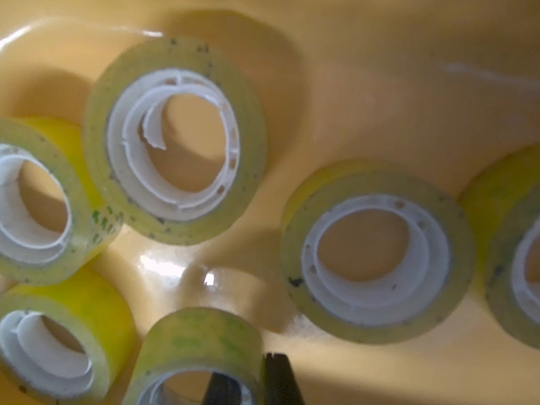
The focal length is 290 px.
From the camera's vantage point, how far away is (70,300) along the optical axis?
0.085m

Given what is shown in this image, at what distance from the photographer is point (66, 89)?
0.274 feet

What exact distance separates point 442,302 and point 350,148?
44mm

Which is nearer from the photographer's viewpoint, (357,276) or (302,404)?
(302,404)

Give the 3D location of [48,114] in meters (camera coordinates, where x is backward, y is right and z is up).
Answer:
(-0.085, -0.068, 0.025)

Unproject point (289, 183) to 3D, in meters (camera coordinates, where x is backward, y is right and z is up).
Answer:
(-0.091, 0.005, 0.005)

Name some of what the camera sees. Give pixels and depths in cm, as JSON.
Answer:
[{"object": "storage box", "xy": [364, 29], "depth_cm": 7.9}]

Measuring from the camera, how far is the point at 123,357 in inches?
3.75

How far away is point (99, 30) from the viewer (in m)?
0.080

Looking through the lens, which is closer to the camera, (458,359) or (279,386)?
(279,386)

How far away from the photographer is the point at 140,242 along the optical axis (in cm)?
9.7

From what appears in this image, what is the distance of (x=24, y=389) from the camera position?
0.091m

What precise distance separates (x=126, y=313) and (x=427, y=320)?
95mm

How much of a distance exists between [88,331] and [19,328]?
30mm

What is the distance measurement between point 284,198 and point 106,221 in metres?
0.054

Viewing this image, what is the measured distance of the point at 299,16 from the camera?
79 mm

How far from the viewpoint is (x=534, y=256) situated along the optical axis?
0.296 feet
